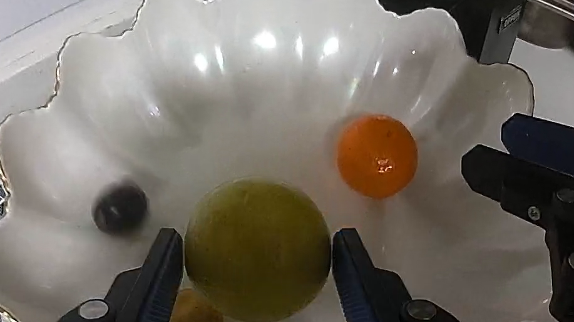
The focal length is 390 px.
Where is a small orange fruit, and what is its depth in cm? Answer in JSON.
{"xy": [377, 155], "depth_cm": 18.7}
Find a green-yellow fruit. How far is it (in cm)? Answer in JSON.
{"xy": [258, 252], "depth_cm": 10.0}
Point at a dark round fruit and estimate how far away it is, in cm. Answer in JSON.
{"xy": [118, 208], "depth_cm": 19.2}
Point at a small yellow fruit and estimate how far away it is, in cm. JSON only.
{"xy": [194, 319], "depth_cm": 15.1}
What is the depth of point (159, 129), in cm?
22.0
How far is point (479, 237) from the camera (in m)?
0.178
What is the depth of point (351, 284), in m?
0.096
